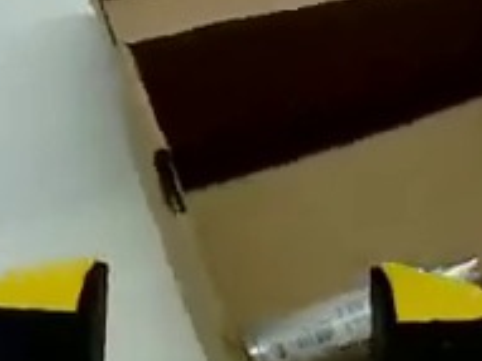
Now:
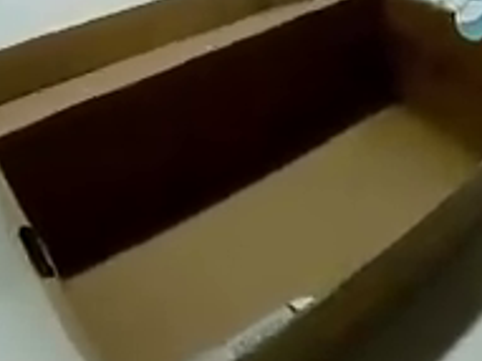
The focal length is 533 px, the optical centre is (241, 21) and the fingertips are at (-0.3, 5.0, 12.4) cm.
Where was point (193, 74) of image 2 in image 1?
[344, 12]
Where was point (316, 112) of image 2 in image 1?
[453, 75]
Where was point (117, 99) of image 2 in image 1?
[266, 23]
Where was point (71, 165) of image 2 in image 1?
[210, 82]
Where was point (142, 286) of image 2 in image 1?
[258, 222]
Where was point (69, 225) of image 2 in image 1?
[196, 144]
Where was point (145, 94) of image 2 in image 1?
[293, 23]
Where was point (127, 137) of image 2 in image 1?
[276, 63]
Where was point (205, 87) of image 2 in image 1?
[353, 27]
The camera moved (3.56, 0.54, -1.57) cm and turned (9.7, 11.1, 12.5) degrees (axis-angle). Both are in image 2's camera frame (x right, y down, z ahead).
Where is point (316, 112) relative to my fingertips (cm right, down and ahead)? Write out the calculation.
Match in image 1: (453, 75)
Lens distortion: too large to triangulate
Depth by eye ≈ 37.0 cm
Right of the camera = (x - centre x) × depth / focal length = (316 - 241) × 37.0 / 533 = 5.2 cm
Down from the camera = (y - centre y) × depth / focal length = (112 - 21) × 37.0 / 533 = 6.3 cm
Offset = (right, down, depth) - fingertips = (5.2, 6.3, 37.0) - (-0.3, 5.0, 12.4) = (5.5, 1.3, 24.6) cm
Would the fingertips close on that exact spot? no
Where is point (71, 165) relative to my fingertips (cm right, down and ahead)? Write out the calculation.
Match in image 1: (210, 82)
Lens distortion: too large to triangulate
Depth by eye ≈ 26.1 cm
Right of the camera ≈ -8.9 cm
Down from the camera ≈ 7.5 cm
Offset = (right, down, depth) - fingertips = (-8.9, 7.5, 26.1) - (-0.3, 5.0, 12.4) = (-8.6, 2.5, 13.7) cm
Would the fingertips close on that exact spot? no
